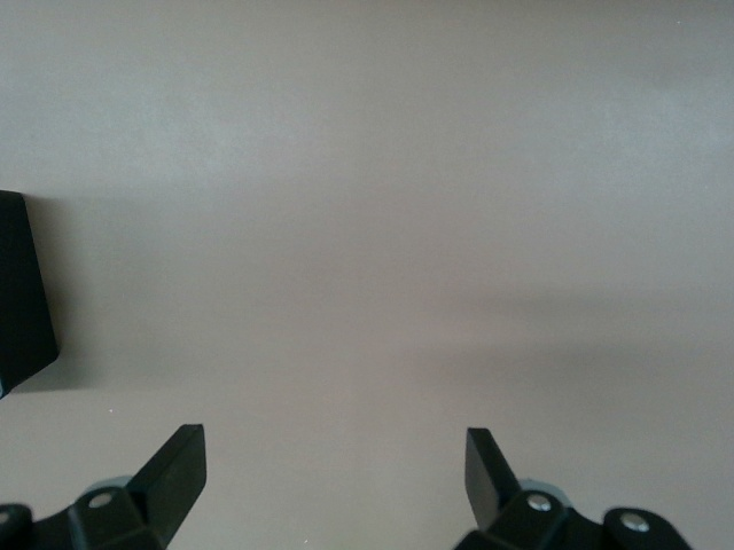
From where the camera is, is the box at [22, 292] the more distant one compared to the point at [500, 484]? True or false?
True.
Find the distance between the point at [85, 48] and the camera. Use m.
0.516 metres.
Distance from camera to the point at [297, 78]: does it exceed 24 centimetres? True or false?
True.
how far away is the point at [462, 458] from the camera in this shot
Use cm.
59.9 centimetres.
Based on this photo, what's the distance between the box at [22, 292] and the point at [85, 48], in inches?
11.7 inches.
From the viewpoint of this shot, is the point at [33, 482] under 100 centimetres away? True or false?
True.
